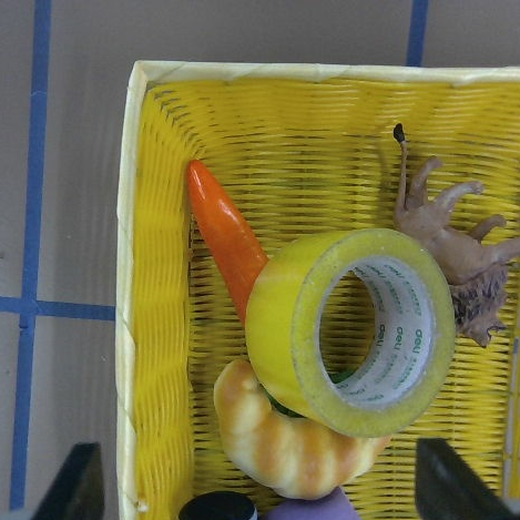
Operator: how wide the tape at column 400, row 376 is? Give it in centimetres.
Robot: 11.7
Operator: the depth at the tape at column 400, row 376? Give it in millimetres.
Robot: 294
